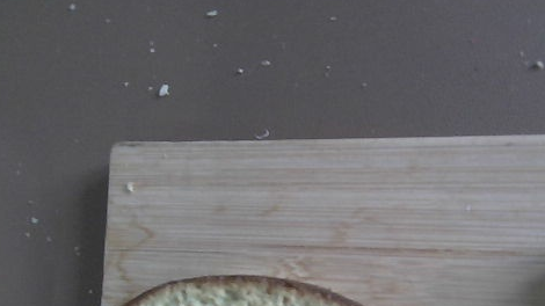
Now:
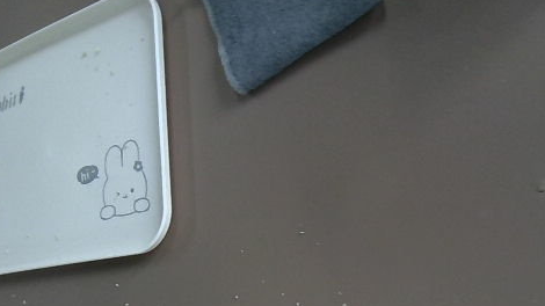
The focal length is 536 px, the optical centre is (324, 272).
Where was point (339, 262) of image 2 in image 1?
out of view
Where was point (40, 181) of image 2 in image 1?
out of view
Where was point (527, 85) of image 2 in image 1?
out of view
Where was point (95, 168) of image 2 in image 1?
out of view
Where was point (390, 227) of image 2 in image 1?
out of view
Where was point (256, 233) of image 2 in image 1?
out of view
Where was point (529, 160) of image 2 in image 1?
out of view
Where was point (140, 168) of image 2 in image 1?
out of view
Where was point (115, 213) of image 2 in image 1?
out of view
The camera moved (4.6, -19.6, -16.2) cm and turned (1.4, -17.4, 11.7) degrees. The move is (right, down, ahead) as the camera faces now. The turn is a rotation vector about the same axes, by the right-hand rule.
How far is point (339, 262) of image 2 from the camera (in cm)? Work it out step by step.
Same point in image 1: out of view, so can't triangulate
Depth by eye ≈ 36.0 cm
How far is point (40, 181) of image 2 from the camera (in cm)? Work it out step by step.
Same point in image 1: out of view, so can't triangulate
Depth by eye ≈ 51.2 cm
